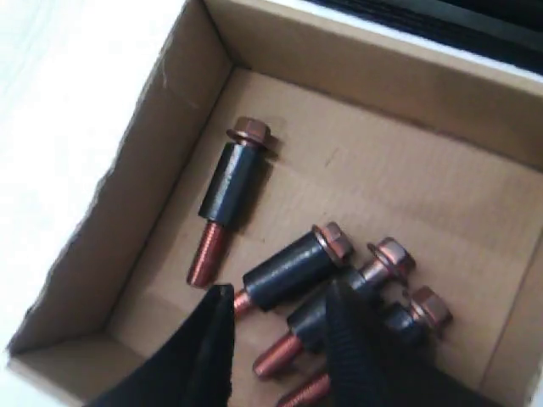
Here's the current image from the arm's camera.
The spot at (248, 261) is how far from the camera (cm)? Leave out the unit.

20.7

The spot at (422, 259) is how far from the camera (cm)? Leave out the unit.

19.0

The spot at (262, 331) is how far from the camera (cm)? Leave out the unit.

19.6

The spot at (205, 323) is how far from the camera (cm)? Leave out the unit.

9.4

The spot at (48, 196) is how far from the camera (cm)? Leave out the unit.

23.0

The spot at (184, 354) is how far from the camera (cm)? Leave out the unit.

8.1

